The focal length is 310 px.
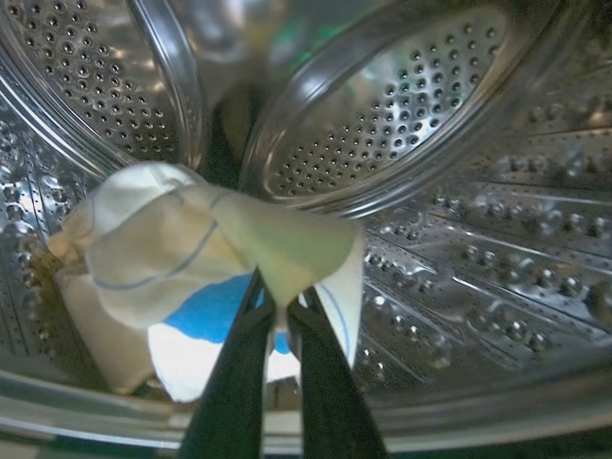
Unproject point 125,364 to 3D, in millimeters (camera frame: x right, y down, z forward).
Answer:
(-109, 83, 182)

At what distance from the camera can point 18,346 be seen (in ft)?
0.512

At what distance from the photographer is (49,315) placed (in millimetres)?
181

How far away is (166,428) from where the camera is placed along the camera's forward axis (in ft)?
0.567

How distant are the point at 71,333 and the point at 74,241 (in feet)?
0.200

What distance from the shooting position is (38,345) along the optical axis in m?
0.165

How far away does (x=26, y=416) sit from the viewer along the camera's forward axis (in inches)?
5.53

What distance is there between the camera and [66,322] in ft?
0.616

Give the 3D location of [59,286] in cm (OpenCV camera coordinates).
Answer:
(-16.4, 3.8, 19.4)

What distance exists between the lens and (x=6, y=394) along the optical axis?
13.9 centimetres

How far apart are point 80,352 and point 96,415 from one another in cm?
4.1

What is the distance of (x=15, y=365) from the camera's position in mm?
149

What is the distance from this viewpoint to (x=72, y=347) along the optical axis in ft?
0.590

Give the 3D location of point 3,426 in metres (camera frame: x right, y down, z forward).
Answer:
(-0.143, 0.094, 0.131)
